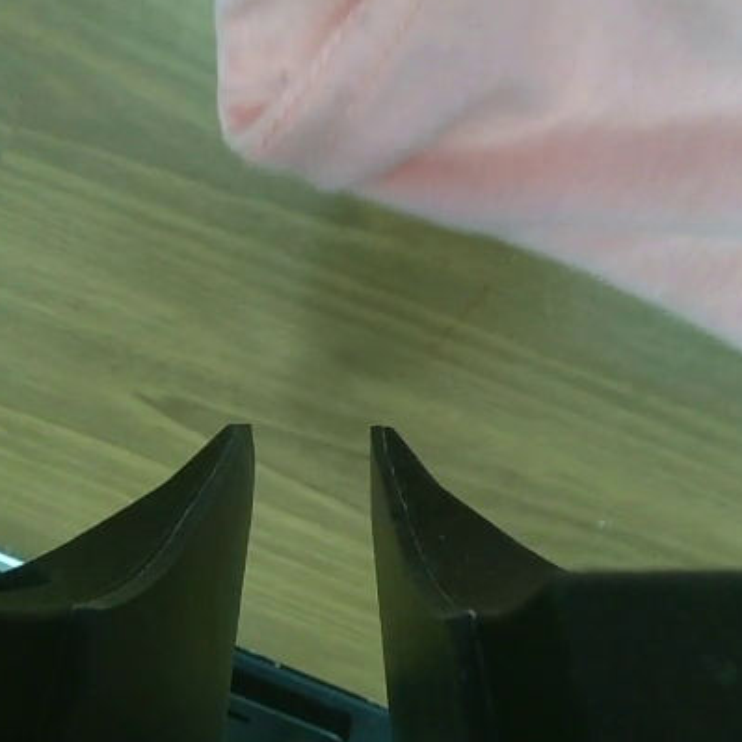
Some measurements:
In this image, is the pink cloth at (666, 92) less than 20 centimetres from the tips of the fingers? yes
